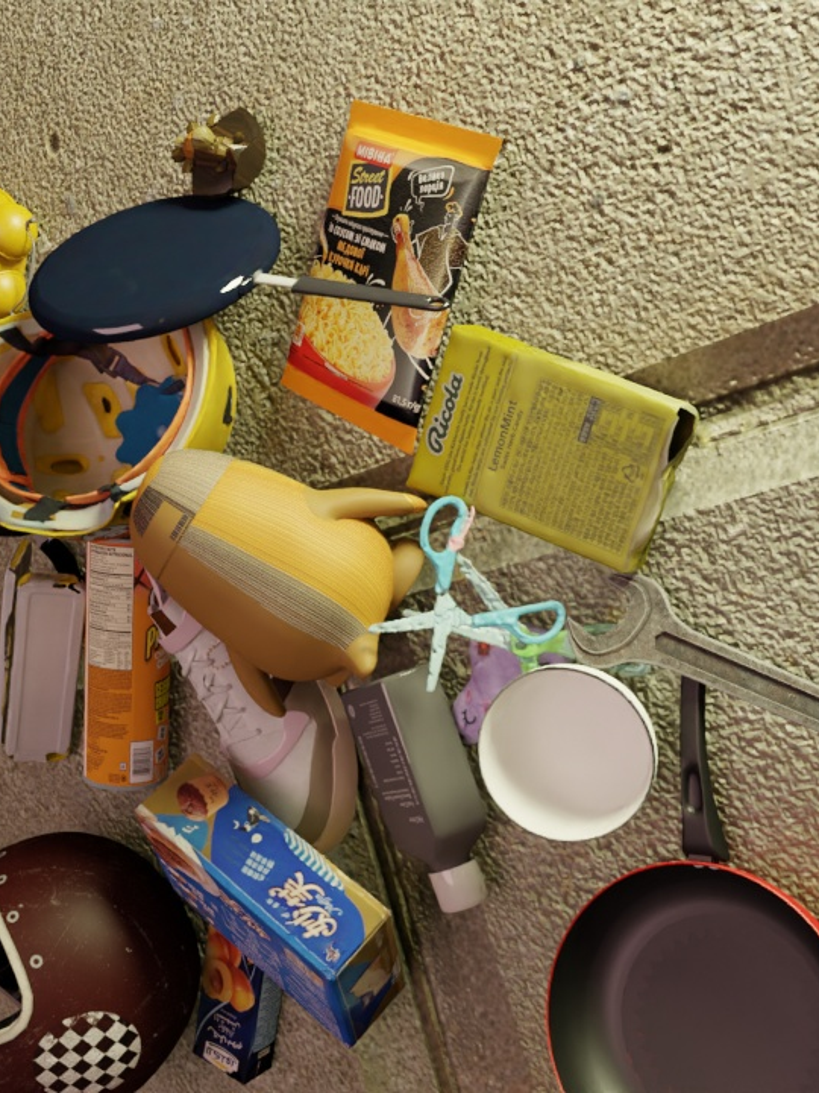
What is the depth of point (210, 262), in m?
1.004
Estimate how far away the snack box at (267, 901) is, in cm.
107.0
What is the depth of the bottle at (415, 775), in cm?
101.4
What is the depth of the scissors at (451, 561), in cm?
94.2
